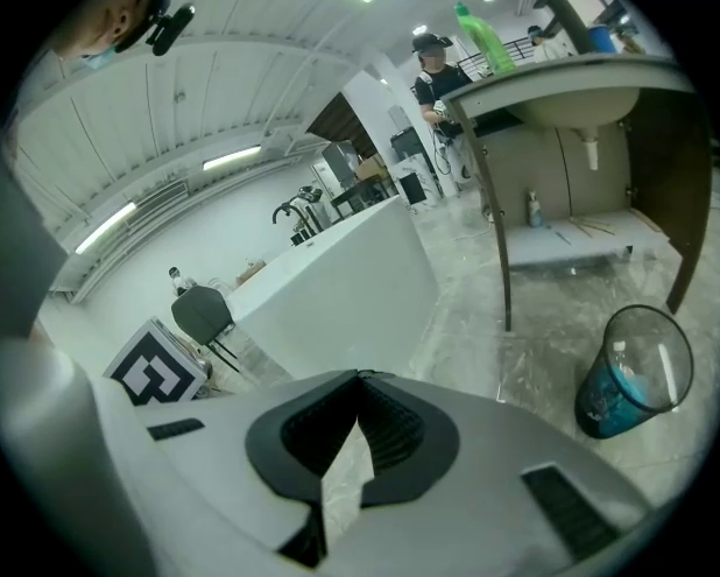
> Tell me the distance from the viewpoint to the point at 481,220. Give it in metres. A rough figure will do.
1.27
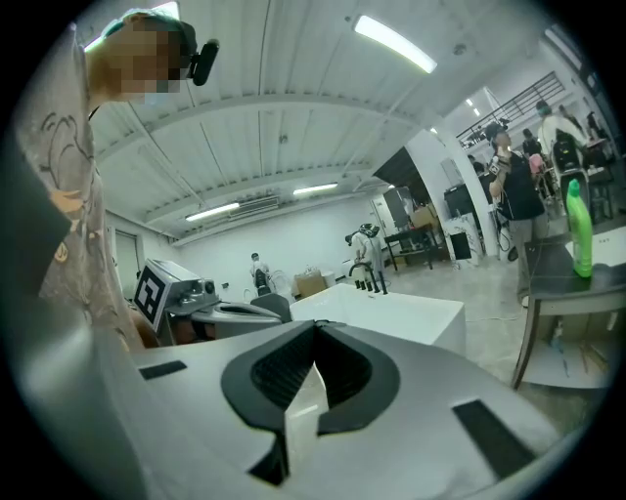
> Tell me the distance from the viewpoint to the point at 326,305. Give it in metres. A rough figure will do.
1.62
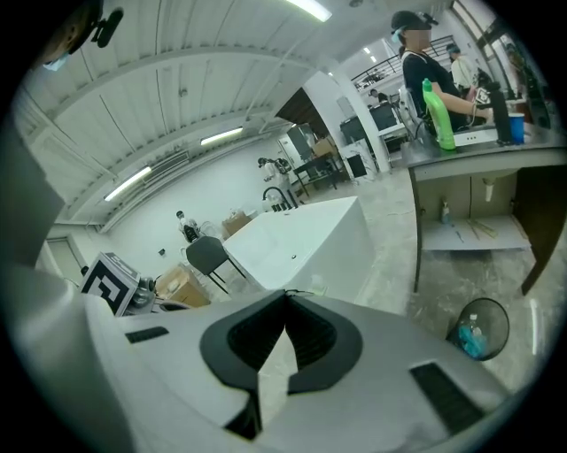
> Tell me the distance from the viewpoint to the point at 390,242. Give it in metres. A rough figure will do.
0.95
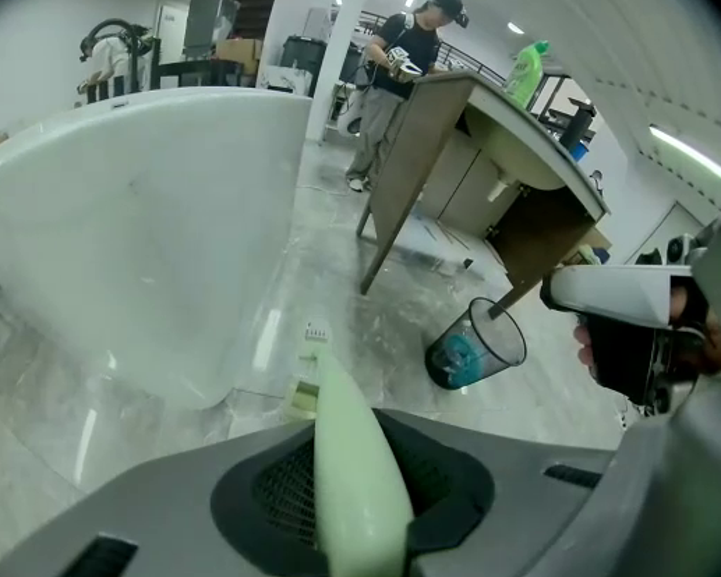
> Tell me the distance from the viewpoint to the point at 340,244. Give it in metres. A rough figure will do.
0.98
